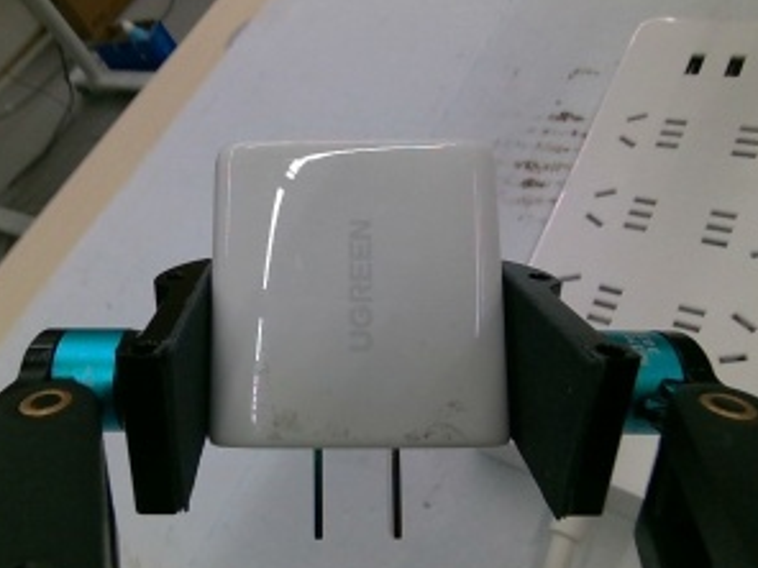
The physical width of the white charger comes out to 43 mm.
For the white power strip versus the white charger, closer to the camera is the white charger.
